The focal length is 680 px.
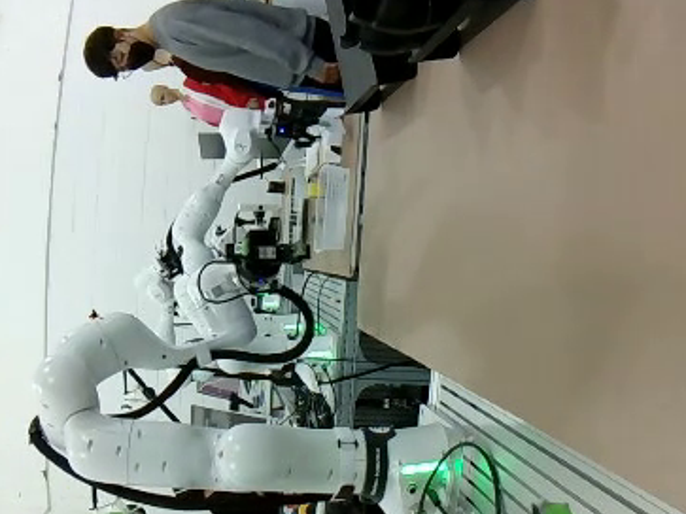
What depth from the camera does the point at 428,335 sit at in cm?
88.1

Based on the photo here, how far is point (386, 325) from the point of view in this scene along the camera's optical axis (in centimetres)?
108.1

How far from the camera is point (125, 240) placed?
5202 millimetres

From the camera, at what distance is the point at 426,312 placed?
0.901 meters

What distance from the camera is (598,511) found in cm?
65.7

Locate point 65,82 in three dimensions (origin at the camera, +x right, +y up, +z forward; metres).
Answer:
(-2.224, 1.466, 5.134)

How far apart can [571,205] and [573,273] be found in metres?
0.056

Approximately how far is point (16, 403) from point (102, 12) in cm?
325.0

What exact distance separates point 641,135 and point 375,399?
1829mm

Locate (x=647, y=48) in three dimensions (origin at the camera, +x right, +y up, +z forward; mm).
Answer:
(214, 151, 437)

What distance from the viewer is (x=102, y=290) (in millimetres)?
5126

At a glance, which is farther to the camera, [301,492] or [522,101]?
[301,492]

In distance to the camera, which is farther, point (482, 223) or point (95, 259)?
point (95, 259)

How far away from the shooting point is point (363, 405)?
2.164m

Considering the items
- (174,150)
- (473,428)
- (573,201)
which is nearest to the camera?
(573,201)

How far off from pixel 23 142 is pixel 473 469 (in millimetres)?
4982

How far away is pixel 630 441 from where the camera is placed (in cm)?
42.3

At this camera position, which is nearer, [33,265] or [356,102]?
[356,102]

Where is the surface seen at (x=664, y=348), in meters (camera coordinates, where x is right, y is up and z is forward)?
(0.205, -0.054, 0.400)

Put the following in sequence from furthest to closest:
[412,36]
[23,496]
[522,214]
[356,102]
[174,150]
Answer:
[174,150]
[23,496]
[356,102]
[412,36]
[522,214]

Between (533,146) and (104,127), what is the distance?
510.8 cm

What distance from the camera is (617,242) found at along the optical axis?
0.468m

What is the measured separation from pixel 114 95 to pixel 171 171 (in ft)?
2.585
